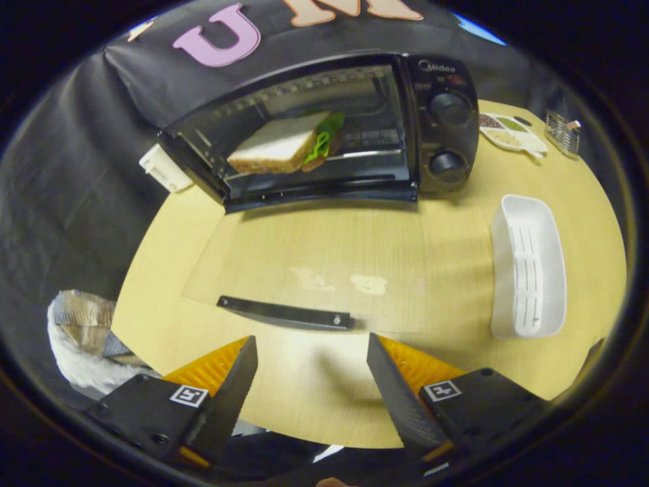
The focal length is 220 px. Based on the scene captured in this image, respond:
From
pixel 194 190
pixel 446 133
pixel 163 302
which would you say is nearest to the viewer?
pixel 446 133

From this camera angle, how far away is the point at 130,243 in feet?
1.830

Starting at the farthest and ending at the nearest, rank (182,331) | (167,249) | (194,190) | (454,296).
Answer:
1. (194,190)
2. (167,249)
3. (182,331)
4. (454,296)

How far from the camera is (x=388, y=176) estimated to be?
233mm

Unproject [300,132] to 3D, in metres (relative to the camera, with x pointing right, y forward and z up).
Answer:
(-0.024, 0.210, 0.138)

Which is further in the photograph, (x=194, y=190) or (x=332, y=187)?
(x=194, y=190)

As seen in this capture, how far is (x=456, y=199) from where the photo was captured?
22.9cm

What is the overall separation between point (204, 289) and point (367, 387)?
10.28 inches

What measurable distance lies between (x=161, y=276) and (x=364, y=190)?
1.303ft

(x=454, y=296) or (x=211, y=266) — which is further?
(x=211, y=266)

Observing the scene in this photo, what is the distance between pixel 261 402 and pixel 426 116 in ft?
1.178

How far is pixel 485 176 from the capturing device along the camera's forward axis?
23.2cm

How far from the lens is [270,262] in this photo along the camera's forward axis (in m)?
0.270

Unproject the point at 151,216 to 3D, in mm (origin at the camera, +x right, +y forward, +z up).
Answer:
(-618, 616, 122)

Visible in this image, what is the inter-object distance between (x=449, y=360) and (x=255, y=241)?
283 mm

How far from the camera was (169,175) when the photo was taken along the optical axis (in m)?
0.423

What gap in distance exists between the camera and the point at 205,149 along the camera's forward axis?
9.28 inches

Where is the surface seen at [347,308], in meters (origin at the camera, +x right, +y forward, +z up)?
(0.023, 0.213, -0.074)

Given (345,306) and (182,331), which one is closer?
(345,306)

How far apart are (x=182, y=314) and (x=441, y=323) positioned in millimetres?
346

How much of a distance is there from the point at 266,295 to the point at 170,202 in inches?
17.70

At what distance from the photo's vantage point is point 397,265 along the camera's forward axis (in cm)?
21.8

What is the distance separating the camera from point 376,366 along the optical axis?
115 mm
